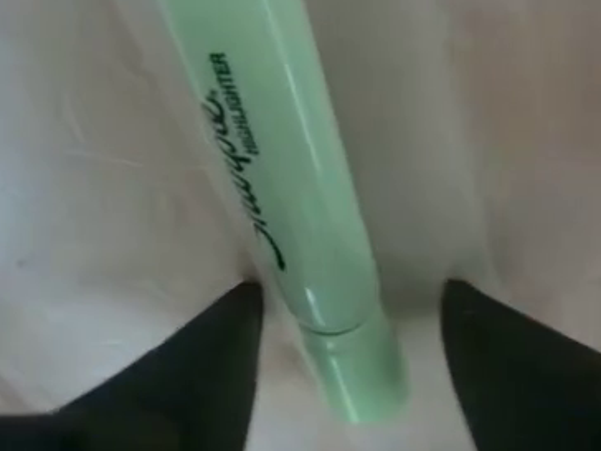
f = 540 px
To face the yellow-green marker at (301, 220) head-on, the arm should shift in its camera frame up.
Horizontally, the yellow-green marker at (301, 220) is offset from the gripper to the left.
